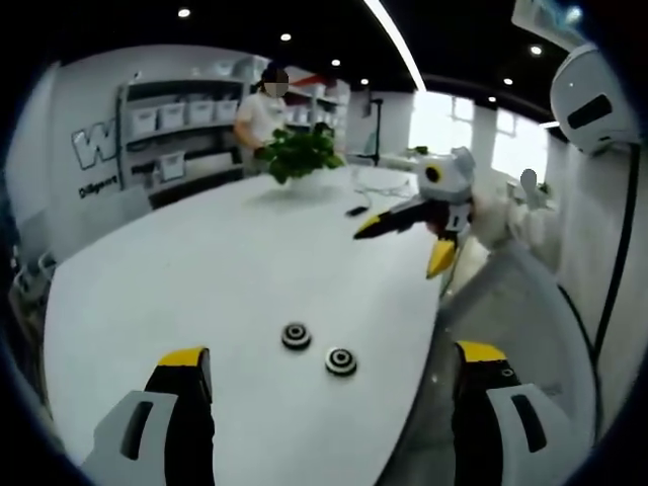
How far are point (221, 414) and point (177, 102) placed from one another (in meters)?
2.95

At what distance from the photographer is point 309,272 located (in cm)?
45.3

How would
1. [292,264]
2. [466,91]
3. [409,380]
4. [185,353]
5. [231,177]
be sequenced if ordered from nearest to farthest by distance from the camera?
[185,353]
[409,380]
[292,264]
[231,177]
[466,91]

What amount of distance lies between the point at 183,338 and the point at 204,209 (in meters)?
0.68

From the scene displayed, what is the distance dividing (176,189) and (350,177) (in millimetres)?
2139

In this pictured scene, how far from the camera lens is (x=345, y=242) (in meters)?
0.57

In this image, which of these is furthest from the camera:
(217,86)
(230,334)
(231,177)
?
(231,177)

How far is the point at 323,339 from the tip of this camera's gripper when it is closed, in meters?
0.20

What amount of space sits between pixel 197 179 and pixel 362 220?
8.225 feet

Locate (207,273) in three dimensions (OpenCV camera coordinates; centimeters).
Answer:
(-27.0, 5.7, 42.5)

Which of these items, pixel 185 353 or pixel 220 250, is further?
pixel 220 250

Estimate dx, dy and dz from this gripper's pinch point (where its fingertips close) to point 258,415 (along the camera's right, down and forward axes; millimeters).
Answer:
(-87, 142, 75)

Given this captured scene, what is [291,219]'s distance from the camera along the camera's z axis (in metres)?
0.70

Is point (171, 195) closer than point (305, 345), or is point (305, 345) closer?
point (305, 345)

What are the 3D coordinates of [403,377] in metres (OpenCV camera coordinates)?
(0.103, 0.177, 0.246)

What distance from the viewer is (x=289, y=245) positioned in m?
0.55

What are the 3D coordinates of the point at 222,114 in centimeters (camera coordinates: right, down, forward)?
(-114.1, -143.5, 178.9)

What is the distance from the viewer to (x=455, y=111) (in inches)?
144.10

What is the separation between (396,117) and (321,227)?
5.13 metres

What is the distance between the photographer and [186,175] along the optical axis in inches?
76.15

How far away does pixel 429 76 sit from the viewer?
3.16 metres

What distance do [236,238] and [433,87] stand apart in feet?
18.32

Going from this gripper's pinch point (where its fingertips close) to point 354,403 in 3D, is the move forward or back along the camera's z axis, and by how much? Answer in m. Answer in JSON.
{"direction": "forward", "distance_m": 0.099}

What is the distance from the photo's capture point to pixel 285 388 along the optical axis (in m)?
0.23

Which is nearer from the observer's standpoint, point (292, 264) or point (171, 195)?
point (292, 264)

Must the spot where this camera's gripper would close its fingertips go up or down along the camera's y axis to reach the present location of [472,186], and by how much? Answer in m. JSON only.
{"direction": "up", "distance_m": 0.148}

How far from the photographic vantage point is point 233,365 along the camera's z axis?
0.25 m
